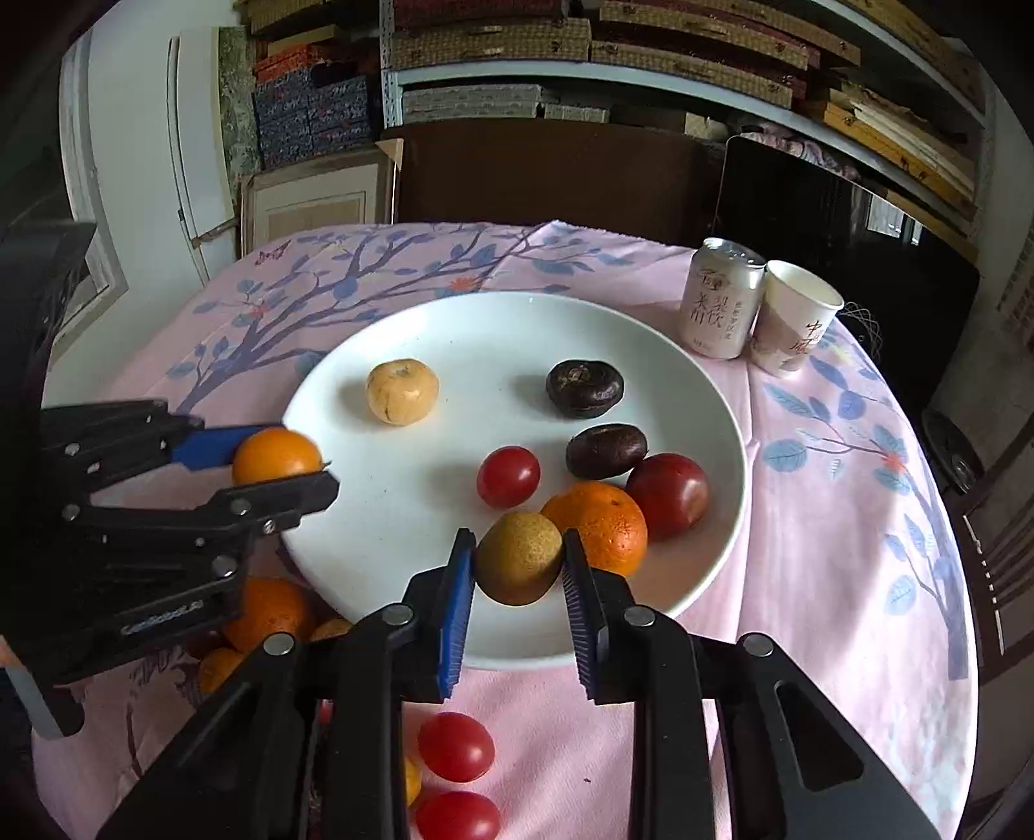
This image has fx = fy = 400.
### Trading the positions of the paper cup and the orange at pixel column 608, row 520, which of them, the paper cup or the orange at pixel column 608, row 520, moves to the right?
the orange

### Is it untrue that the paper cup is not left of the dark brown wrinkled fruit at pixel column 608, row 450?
no

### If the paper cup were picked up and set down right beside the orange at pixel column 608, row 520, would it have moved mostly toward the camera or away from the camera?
toward the camera

